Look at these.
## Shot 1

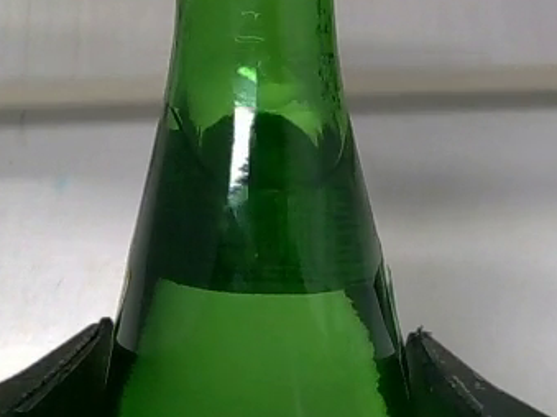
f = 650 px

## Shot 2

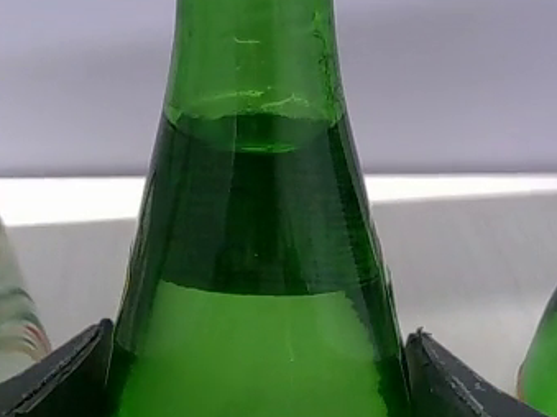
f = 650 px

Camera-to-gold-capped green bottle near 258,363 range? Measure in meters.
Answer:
0.103 metres
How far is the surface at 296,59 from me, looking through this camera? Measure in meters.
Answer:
0.106 metres
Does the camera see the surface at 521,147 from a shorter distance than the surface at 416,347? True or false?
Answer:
false
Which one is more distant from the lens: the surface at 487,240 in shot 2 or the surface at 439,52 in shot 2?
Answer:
the surface at 439,52 in shot 2
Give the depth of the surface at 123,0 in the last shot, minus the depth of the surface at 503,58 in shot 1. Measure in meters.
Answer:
0.164 metres
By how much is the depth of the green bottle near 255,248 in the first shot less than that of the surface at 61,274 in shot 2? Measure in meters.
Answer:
0.197 metres
